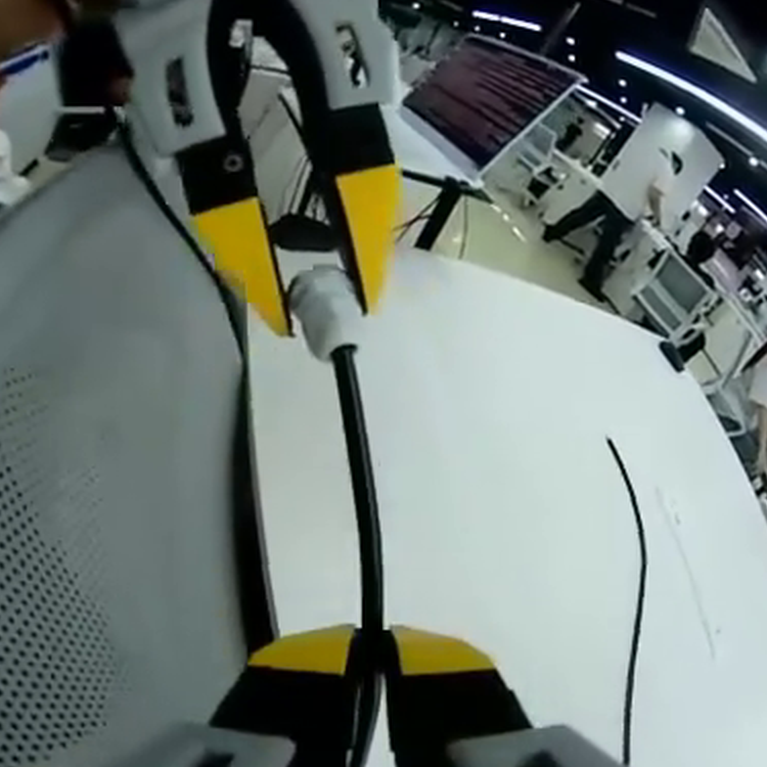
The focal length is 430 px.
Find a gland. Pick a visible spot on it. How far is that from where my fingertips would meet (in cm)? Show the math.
Where the fingertips would meet: at (388, 635), depth ≈ 12.5 cm
Gland: at (316, 311), depth ≈ 12.2 cm
Ahead = object depth - fingertip depth = 12.2 - 12.5 = -0.3 cm
Right of the fingertips ≈ -2.2 cm
Down from the fingertips ≈ -9.9 cm
Total distance = √(ahead² + right² + down²) = √((-0.3)² + (-2.2)² + (-9.9)²) = 10.1 cm
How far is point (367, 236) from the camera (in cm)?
12.1
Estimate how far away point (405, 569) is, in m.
0.331
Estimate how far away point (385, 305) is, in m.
0.523
